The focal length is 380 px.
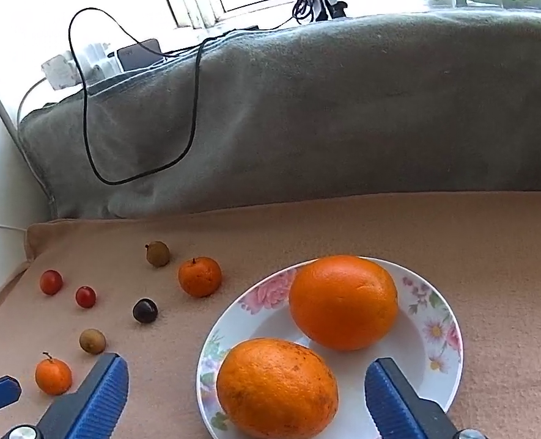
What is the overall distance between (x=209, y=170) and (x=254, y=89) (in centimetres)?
10.2

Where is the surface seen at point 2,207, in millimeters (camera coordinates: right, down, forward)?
(-410, -30, 478)

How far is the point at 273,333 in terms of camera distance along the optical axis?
28.0 cm

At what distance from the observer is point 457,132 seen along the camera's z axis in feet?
1.020

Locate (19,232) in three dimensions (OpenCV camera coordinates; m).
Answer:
(-0.397, 0.010, 0.505)

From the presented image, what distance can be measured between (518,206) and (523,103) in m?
0.101

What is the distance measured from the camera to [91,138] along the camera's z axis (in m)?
0.422

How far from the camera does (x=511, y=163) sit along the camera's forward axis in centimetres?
31.1

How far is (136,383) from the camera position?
28.5cm

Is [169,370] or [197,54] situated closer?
[169,370]

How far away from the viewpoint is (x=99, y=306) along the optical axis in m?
0.385

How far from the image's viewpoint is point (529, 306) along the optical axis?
23.6cm

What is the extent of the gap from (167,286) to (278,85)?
228 millimetres

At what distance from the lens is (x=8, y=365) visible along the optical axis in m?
0.336

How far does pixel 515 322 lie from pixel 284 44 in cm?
29.5

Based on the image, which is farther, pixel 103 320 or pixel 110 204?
pixel 110 204

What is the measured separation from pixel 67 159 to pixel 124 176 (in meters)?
0.113

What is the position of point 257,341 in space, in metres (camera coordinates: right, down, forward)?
(-0.007, 0.069, 0.208)

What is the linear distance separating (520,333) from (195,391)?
9.91 inches

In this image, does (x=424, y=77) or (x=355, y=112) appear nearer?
(x=424, y=77)

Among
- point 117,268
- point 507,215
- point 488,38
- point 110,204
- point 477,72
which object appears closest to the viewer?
point 488,38

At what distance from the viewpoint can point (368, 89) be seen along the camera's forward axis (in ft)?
1.014

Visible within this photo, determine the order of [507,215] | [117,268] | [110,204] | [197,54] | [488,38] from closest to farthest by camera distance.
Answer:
1. [488,38]
2. [507,215]
3. [197,54]
4. [117,268]
5. [110,204]
